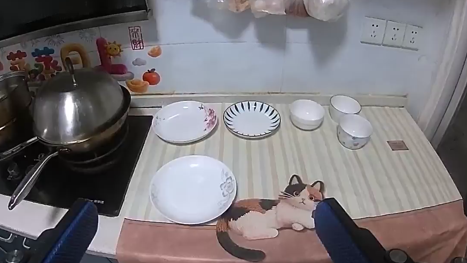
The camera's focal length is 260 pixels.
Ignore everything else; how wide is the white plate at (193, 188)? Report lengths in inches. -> 8.1in
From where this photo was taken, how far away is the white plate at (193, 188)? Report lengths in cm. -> 62.9cm
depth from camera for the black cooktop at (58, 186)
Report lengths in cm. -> 63.6cm
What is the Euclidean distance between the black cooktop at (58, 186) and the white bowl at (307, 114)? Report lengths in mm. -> 759mm
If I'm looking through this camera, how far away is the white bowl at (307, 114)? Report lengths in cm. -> 77.1cm
